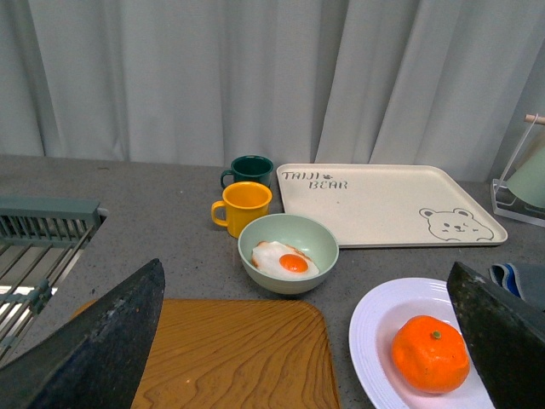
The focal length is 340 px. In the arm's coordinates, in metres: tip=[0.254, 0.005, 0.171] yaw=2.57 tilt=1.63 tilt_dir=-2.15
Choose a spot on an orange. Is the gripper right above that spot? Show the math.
Orange: pixel (430, 357)
Where the gripper would land: below the image
Error right in the image ≈ 0.151 m
Error up in the image ≈ 0.146 m
Image right, in the arm's axes = (cos(yaw), sin(yaw)) = (cos(2.57), sin(2.57)) = (-0.841, 0.541)
Image up, in the arm's axes = (-sin(yaw), cos(yaw)) = (-0.541, -0.841)
Move = error right * image right + error up * image up = 0.151 * (-0.841, 0.541) + 0.146 * (-0.541, -0.841) = (-0.206, -0.041) m
Target = tip + move = (0.254, 0.005) + (-0.206, -0.041) = (0.048, -0.036) m
Distance to move = sqrt((-0.206)^2 + (-0.041)^2) = 0.210 m
Lined up (within 0.02 m)? 0.210 >= 0.02, so no
